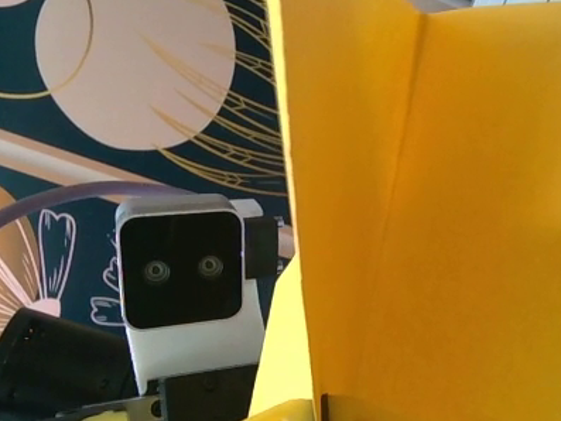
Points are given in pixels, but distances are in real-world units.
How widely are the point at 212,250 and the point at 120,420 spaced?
6.2 cm

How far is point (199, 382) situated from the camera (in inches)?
7.74

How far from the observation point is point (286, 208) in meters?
0.77

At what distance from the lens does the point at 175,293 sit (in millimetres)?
198

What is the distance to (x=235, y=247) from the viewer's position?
19.9cm

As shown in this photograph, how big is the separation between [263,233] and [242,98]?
0.58 meters

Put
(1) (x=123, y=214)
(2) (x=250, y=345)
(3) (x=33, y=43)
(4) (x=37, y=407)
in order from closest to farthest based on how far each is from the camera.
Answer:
(1) (x=123, y=214) < (2) (x=250, y=345) < (4) (x=37, y=407) < (3) (x=33, y=43)

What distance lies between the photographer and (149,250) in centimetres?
19.1

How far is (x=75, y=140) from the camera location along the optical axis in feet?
2.42

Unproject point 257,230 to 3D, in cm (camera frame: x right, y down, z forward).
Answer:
(-0.8, 0.7, 20.0)

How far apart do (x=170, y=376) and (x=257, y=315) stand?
3.8 cm

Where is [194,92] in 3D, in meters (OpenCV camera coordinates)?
(-0.114, -0.157, 0.755)

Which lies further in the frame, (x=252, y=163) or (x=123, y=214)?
(x=252, y=163)

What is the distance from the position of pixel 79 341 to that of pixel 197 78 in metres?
0.55

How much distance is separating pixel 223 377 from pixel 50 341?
4.06 inches

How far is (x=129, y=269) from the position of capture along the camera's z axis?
191 mm

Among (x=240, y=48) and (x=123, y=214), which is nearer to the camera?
(x=123, y=214)

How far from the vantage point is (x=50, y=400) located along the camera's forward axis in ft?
0.81

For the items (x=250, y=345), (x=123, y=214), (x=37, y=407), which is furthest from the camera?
(x=37, y=407)

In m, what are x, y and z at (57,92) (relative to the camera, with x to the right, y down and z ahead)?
(-0.286, -0.151, 0.734)

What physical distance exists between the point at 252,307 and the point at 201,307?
0.02 metres

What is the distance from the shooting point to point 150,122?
2.460ft

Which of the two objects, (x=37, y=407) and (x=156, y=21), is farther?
(x=156, y=21)
